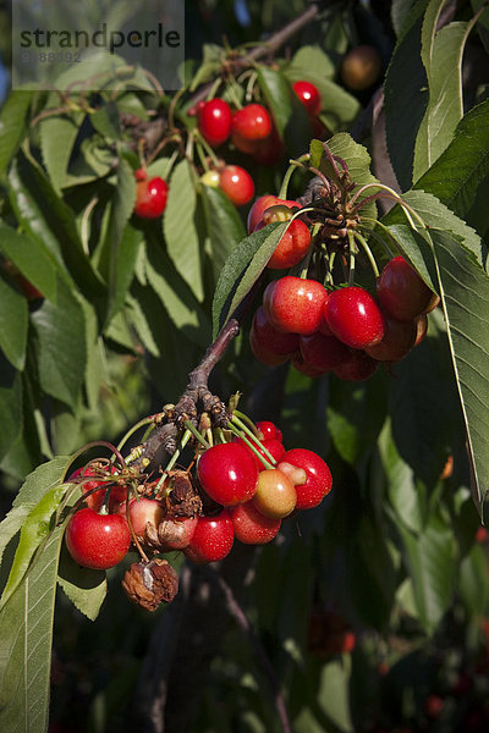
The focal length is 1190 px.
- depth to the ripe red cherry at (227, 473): 39.5cm
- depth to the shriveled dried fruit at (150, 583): 40.8cm
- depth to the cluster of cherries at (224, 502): 40.2cm
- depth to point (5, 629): 40.5cm
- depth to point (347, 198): 44.2cm
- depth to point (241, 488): 39.8cm
